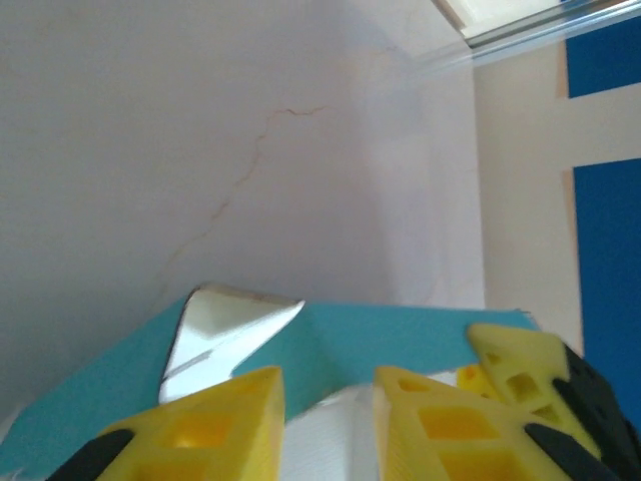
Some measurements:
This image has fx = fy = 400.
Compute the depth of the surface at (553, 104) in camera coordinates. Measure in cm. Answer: approximately 63.9 cm
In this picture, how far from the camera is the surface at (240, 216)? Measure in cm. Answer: approximately 24.9 cm
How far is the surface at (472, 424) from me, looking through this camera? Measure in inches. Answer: approximately 2.8 in
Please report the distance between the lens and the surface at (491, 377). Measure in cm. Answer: approximately 15.6 cm
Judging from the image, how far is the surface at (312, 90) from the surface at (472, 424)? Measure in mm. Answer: approximately 288 mm
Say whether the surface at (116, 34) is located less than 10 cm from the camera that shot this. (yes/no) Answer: no
